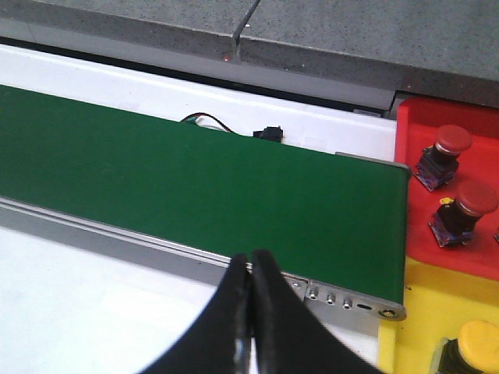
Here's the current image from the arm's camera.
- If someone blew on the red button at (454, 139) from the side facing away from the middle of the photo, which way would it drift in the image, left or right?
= left
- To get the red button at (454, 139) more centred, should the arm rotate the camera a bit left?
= no
